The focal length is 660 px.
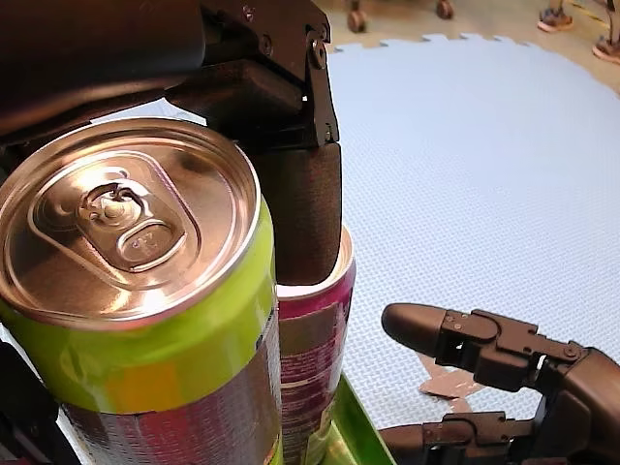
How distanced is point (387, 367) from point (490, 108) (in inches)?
13.85

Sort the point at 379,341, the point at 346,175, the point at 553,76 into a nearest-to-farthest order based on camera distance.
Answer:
1. the point at 379,341
2. the point at 346,175
3. the point at 553,76

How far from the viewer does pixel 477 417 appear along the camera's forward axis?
26.9 cm

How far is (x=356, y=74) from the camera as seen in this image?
2.136 ft

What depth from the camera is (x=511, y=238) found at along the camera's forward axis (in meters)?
0.477

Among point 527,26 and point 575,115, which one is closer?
point 575,115

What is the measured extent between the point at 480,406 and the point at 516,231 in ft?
0.579

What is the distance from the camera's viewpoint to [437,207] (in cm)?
50.2

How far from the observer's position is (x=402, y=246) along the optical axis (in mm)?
470

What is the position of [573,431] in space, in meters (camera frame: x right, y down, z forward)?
(0.113, 0.061, 0.205)

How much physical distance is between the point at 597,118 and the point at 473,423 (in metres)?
0.508

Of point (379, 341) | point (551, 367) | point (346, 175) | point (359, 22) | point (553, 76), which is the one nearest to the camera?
point (551, 367)

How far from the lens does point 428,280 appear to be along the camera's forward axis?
447mm

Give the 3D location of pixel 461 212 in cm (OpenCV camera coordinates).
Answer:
(15.6, -4.1, 49.8)

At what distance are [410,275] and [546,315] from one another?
0.106 meters

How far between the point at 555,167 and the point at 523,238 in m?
0.122

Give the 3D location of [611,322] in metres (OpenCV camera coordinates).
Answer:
(0.257, 0.042, 0.415)

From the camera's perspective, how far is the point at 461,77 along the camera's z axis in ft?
2.162

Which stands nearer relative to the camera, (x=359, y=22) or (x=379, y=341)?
(x=379, y=341)

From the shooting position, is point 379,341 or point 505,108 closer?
point 379,341

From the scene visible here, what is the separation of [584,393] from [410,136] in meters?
0.406

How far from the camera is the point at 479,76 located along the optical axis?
66.4cm

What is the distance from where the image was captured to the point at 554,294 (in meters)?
0.436
